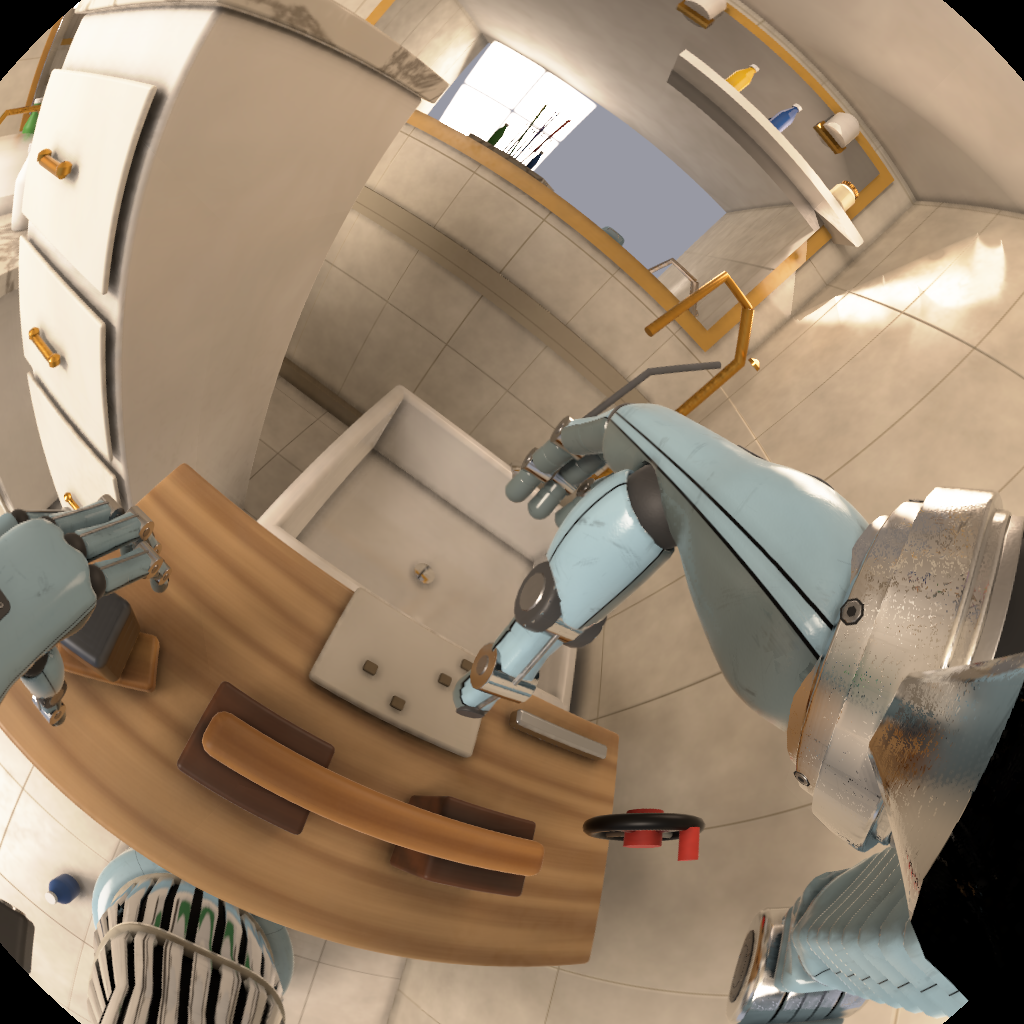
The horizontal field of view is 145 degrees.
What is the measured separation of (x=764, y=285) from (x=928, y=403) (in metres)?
0.776

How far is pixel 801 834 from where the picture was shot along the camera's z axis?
0.331m

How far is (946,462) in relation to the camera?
41.6cm

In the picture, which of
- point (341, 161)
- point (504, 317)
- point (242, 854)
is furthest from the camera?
point (504, 317)

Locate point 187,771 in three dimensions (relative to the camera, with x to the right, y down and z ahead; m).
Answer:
(-0.215, 0.172, 0.166)

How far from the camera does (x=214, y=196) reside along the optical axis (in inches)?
10.96

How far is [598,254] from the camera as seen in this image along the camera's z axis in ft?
3.739

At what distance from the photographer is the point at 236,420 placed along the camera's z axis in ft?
2.514

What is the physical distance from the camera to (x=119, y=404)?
0.358 metres

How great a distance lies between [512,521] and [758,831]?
1.204 meters

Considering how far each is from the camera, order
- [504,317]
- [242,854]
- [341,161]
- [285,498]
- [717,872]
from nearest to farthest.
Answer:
[242,854] → [717,872] → [341,161] → [285,498] → [504,317]

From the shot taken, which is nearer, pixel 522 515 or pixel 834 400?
pixel 834 400

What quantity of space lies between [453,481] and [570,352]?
0.626 m

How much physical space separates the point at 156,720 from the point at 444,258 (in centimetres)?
147.6

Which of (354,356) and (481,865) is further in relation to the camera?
(354,356)

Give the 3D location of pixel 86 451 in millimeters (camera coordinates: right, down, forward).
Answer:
(-734, -104, 411)

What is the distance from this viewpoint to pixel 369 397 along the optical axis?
165.6cm

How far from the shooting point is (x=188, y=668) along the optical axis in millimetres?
258

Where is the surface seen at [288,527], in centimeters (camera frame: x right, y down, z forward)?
(-49.5, 3.4, 79.9)

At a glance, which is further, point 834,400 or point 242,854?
point 834,400

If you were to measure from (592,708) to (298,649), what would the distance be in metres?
0.771

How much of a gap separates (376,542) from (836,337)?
4.998 feet

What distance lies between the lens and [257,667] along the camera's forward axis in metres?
0.305
